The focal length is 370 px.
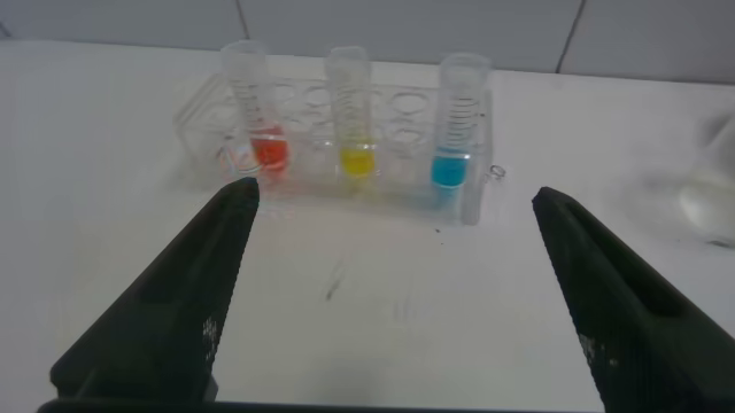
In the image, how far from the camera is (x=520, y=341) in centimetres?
23.6

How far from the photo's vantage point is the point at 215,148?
0.390 metres

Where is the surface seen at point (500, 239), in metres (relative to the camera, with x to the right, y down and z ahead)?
(0.105, 0.022, 0.290)

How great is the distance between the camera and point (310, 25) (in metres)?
0.464

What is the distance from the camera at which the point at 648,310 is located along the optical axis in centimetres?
7.6

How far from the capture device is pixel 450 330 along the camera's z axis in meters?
0.242

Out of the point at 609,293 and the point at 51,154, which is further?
the point at 51,154

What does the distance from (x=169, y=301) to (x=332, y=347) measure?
7.02 inches

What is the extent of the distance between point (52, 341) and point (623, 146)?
502mm

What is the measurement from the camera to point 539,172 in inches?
13.32

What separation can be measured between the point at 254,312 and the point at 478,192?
0.662 feet

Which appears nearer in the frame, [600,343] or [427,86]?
[600,343]

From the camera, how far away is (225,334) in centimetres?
25.3

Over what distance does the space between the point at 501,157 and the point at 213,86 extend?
0.360 m

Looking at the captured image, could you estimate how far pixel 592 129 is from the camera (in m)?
0.379

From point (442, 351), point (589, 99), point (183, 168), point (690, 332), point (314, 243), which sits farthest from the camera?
point (589, 99)

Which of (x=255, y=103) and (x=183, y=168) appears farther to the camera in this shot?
(x=183, y=168)

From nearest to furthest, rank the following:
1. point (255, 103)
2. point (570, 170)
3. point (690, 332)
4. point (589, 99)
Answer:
point (690, 332)
point (255, 103)
point (570, 170)
point (589, 99)

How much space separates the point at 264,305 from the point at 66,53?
0.567m

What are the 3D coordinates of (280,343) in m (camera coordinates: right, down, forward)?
(-0.055, 0.087, 0.243)

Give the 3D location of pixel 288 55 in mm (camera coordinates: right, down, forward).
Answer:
(-102, -209, 500)

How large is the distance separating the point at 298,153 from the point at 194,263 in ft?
0.739

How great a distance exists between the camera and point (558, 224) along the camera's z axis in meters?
0.106
